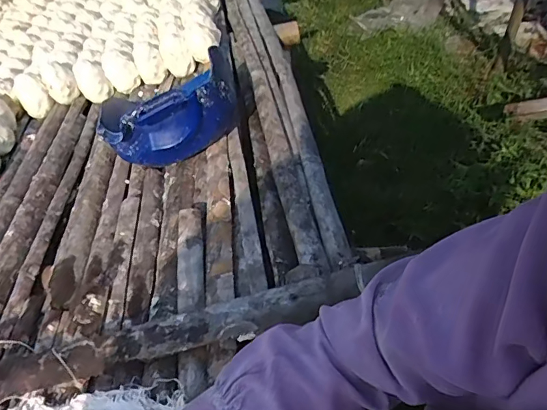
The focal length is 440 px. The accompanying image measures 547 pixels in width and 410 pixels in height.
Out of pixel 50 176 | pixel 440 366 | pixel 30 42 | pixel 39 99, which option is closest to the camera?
pixel 440 366

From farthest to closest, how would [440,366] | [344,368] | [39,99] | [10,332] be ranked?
[39,99] → [10,332] → [344,368] → [440,366]

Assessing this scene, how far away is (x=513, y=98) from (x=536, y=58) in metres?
0.597

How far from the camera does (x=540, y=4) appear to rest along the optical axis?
84.26 inches

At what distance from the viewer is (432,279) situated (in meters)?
0.279

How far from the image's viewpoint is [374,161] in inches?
66.57

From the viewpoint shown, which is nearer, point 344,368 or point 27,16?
point 344,368

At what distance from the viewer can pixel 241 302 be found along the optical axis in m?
0.589

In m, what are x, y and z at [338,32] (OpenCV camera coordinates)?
(0.328, -0.867, 2.195)

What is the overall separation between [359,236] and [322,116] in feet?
1.997

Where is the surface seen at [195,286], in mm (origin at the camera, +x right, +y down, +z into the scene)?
(-118, 123, 657)

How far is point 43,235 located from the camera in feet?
2.736

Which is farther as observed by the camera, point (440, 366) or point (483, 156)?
point (483, 156)

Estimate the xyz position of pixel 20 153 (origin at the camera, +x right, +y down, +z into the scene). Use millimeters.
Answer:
(-599, -121, 1036)

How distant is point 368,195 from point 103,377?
1.132 m

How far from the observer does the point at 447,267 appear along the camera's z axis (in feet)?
0.908

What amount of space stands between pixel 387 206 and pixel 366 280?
0.989 metres

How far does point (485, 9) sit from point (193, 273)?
91.12 inches

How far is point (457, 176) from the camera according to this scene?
1.470 meters

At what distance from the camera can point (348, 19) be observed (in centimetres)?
221.4

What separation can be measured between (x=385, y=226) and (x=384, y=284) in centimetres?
122.8

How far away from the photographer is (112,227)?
82.9 cm

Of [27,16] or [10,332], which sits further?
[27,16]
